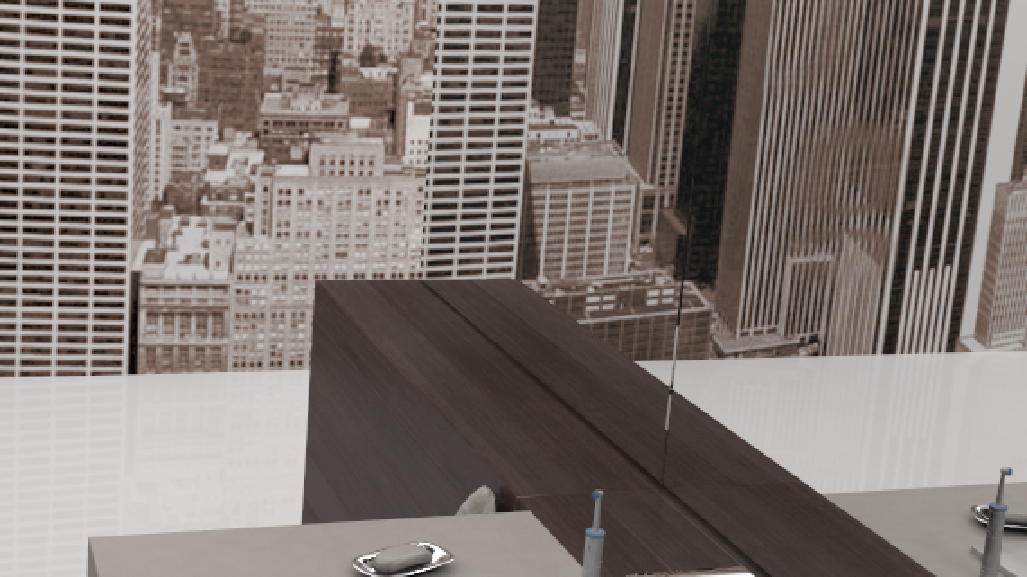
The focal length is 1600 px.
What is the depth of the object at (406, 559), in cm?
161.8
